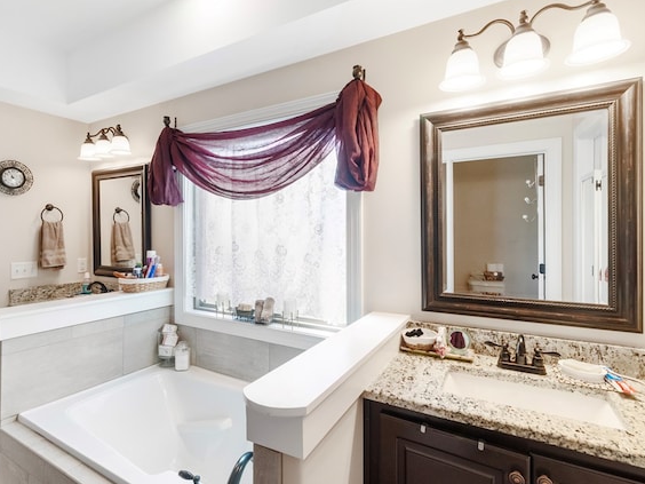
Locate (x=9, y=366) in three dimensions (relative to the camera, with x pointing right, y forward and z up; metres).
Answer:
(-1.58, 1.67, -0.63)

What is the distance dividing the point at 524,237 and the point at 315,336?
3.73 ft

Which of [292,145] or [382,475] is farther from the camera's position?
[292,145]

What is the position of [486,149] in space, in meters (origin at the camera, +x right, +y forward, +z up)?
(0.74, 1.61, 0.42)

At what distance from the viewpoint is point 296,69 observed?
2.01m

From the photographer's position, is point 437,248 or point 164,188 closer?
point 437,248

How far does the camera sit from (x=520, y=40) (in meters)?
1.32

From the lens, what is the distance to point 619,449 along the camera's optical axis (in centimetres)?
90

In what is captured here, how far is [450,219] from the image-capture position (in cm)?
166

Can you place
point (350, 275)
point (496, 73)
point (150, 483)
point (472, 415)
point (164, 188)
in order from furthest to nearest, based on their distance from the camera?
point (164, 188) → point (350, 275) → point (496, 73) → point (150, 483) → point (472, 415)

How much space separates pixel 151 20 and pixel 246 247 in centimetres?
146

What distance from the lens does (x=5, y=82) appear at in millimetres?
2135

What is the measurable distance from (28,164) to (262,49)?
2134 mm

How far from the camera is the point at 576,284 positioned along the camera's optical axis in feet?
4.77

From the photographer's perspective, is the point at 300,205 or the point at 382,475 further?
the point at 300,205

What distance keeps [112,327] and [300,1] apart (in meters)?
2.14

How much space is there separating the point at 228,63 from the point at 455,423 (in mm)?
2039

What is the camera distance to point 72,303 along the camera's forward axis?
1.93 meters

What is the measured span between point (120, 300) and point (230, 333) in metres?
0.74

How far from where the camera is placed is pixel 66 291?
9.21 feet

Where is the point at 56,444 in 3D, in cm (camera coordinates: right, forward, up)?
(-121, 151, -92)

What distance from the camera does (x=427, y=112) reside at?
1.68 metres

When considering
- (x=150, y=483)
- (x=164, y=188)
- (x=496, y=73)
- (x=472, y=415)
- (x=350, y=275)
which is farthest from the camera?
(x=164, y=188)
